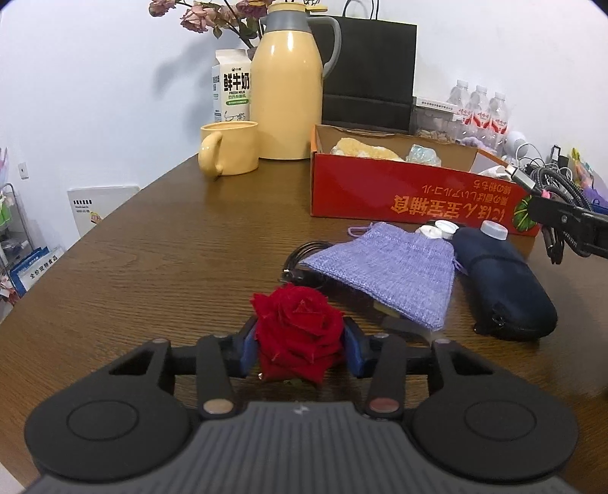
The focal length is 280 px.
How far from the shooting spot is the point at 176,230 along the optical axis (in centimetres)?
27.7

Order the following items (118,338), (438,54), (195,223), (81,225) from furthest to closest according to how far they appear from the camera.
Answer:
(81,225)
(438,54)
(195,223)
(118,338)

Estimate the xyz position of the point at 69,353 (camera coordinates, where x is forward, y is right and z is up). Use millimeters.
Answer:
(135, -158, -68)

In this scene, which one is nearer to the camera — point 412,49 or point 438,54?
point 412,49

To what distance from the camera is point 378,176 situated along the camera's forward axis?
0.891 ft

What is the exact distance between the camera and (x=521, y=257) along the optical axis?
0.204 m

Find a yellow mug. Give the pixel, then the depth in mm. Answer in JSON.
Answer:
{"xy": [232, 148], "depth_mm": 403}

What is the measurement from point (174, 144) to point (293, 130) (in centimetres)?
48.8

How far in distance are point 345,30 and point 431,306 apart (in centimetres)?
61.9

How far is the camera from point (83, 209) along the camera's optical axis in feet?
2.970

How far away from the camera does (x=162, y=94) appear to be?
0.676 meters

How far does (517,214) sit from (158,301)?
401mm

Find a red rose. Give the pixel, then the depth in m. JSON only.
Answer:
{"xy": [296, 323], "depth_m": 0.127}

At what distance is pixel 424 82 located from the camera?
600 mm

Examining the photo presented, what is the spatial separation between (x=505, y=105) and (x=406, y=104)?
37.0 cm

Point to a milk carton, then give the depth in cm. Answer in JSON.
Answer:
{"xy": [230, 87], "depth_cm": 51.1}

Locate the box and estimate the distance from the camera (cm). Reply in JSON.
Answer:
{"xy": [380, 190], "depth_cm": 28.1}

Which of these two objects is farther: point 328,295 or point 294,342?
point 328,295

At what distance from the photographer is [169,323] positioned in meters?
0.171

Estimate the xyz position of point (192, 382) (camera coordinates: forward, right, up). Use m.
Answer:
(0.134, -0.060, -0.070)

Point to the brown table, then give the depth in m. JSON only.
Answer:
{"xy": [152, 266], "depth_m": 0.223}

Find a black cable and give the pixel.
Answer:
(304, 255)

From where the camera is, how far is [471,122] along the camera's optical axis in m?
0.591
